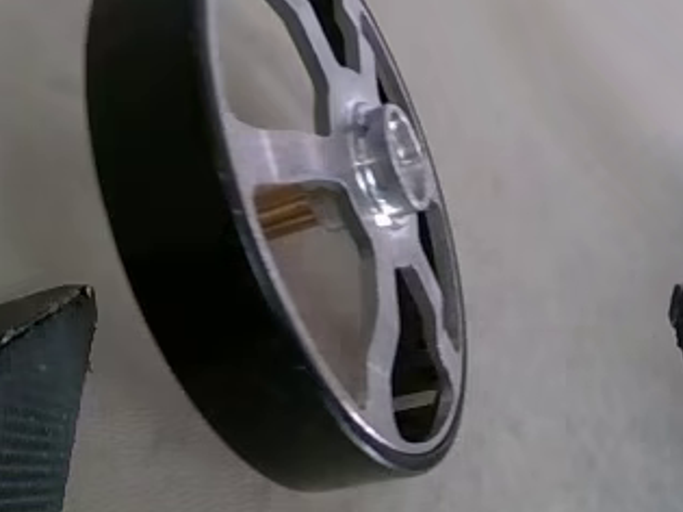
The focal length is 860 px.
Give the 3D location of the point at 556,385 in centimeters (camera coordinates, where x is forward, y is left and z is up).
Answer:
(18.5, -4.6, -2.8)

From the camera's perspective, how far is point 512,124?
22.9 centimetres

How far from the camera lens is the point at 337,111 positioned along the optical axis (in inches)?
4.82

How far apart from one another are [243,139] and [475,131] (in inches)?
5.06

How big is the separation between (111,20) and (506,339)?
0.113m

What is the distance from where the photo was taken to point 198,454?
0.359ft

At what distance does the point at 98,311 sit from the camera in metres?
0.107

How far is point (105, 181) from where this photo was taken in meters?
0.089

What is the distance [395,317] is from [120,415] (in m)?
0.041

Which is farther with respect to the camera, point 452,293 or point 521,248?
point 521,248

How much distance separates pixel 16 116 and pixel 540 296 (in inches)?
5.04

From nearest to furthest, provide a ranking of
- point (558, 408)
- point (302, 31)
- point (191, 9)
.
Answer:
1. point (191, 9)
2. point (302, 31)
3. point (558, 408)

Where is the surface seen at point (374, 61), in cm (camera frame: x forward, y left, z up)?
(13.8, -0.5, 3.2)

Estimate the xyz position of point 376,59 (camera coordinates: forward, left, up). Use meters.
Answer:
(0.140, -0.006, 0.032)

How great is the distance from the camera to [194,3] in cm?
8.9

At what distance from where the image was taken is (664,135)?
0.324 meters

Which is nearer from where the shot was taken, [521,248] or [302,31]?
[302,31]

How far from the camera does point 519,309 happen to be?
7.38 inches

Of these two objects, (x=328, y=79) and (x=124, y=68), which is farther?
(x=328, y=79)

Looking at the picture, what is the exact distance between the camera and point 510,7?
267 mm

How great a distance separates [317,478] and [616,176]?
194 millimetres

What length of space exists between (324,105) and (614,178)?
0.546 ft

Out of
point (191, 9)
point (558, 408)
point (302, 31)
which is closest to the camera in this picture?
point (191, 9)
